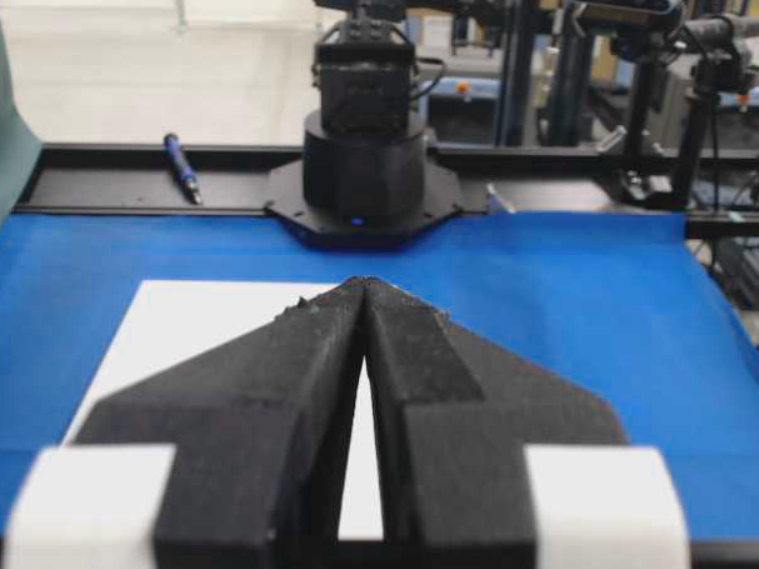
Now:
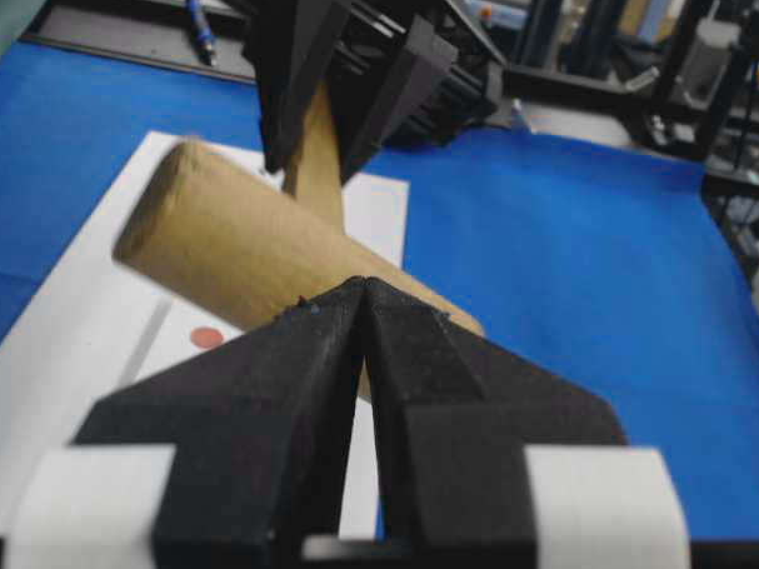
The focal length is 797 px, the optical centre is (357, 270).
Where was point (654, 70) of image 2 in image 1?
[621, 128]
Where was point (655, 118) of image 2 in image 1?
[631, 173]
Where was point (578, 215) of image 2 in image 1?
[567, 287]
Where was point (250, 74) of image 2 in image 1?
[235, 205]
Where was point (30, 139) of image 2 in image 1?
[31, 308]
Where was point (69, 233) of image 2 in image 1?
[76, 396]
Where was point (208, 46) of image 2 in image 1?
[190, 185]
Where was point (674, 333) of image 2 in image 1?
[679, 390]
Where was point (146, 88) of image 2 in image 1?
[136, 237]
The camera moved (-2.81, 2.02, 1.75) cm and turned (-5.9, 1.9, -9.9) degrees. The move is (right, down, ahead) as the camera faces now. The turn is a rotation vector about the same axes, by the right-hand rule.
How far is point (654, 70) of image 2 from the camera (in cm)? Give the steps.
Match in image 1: (621, 128)
Lens distortion: small
Without the rotation = (621, 128) rotated by (5.9, -1.9, 9.9) degrees = (625, 90)
Shift in x = 625 - 654 = -29 px
Pixels from centre = 625 - 357 = 268 px
Depth = (focal length · move right - pixels from centre · move ahead) / shift = (797 · (-2.81) - 268 · 1.75) / (-29) = (-2239.57 - 469) / (-29) = -2708.57 / (-29) = 93.4 cm
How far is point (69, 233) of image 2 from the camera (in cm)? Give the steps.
Match in image 1: (76, 396)
Lens distortion: small
Without the rotation = (76, 396) rotated by (5.9, -1.9, 9.9) degrees = (38, 262)
Shift in x = 38 - 69 = -31 px
Pixels from centre = 38 - 357 = -319 px
Depth = (focal length · move right - pixels from centre · move ahead) / shift = (797 · (-2.81) - (-319) · 1.75) / (-31) = (-2239.57 - (-558.25)) / (-31) = -1681.32 / (-31) = 54.2 cm
